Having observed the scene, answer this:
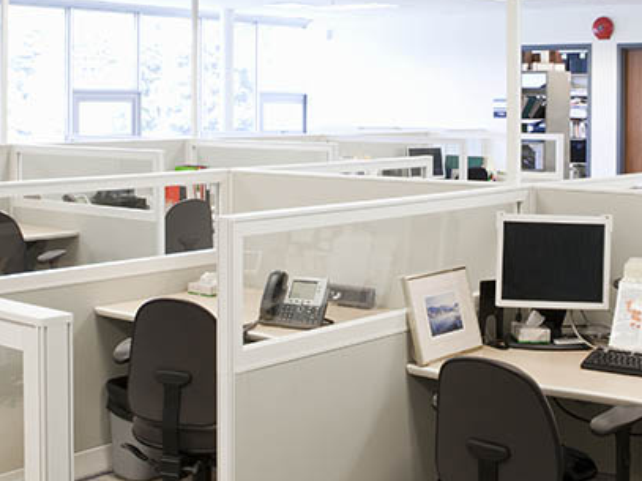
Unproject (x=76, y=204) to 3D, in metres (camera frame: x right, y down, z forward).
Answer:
(-1.04, -0.15, 5.12)

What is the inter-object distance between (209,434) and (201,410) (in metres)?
0.08

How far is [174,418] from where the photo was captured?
3355 mm

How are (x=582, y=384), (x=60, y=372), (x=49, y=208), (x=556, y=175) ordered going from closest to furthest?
(x=60, y=372), (x=582, y=384), (x=49, y=208), (x=556, y=175)

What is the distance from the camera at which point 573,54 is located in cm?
1111

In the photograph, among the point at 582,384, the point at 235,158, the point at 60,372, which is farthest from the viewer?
the point at 235,158

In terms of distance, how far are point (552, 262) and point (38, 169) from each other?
3738mm

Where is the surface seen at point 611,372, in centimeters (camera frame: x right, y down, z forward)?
(77, 35, 303)

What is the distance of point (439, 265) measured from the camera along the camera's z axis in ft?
11.2

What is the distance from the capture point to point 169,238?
5318mm

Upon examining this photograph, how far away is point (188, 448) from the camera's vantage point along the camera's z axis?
11.1 feet

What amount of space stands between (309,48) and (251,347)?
11.2 meters

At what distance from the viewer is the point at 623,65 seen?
1085cm

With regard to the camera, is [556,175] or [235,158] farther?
[556,175]

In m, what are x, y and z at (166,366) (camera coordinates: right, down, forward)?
(-0.44, 0.36, 3.38)

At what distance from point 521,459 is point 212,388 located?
3.37 feet

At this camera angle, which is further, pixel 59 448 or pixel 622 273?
pixel 622 273

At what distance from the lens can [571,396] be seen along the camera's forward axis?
2882 millimetres

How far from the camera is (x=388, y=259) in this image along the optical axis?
327 centimetres

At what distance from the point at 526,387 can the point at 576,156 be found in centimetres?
885

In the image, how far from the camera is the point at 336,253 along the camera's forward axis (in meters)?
3.19

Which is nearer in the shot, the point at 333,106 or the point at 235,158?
the point at 235,158

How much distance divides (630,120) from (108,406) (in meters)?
7.99
